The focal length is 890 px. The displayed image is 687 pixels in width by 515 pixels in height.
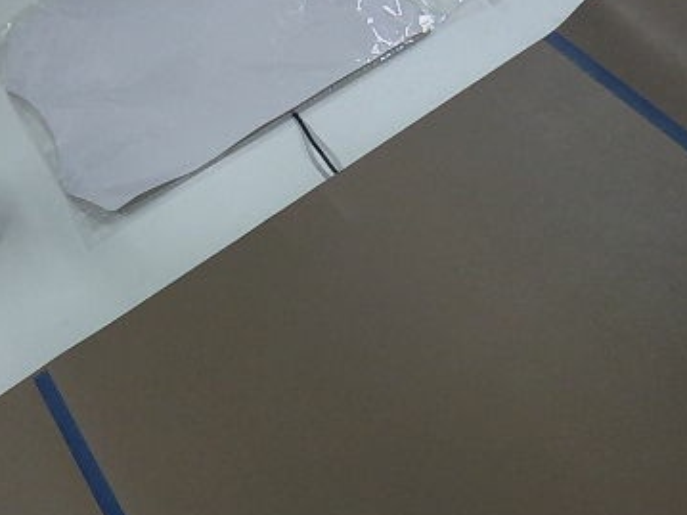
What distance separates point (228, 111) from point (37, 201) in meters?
0.18

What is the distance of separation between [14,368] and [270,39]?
0.36 m

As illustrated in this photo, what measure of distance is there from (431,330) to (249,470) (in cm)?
12.9

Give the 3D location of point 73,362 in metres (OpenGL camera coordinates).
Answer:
(-0.165, -0.065, -0.546)

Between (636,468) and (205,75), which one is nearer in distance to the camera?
(636,468)

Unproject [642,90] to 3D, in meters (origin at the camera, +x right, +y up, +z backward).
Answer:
(0.190, 0.106, -0.573)

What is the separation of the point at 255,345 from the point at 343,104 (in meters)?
0.30

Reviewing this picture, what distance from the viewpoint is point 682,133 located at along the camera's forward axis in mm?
549

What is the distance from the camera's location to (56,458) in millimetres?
511

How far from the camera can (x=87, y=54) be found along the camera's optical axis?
85.1 centimetres

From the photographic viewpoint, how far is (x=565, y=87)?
0.59m

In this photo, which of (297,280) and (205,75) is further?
(205,75)

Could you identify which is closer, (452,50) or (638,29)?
(638,29)

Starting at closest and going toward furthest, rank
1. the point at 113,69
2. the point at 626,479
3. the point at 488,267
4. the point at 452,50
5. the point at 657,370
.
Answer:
the point at 626,479
the point at 657,370
the point at 488,267
the point at 452,50
the point at 113,69

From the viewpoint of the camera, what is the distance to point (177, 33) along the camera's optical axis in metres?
0.84

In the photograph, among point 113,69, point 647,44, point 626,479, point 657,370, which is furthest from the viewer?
point 113,69

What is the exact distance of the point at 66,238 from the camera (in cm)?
73.9

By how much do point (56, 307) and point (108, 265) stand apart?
0.169 ft

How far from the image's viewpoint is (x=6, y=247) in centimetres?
74.6

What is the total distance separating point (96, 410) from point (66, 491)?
5.0 cm

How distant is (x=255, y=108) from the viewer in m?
0.77

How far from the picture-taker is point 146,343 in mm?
543

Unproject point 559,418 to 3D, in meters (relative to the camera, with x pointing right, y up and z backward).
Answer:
(0.115, -0.085, -0.465)
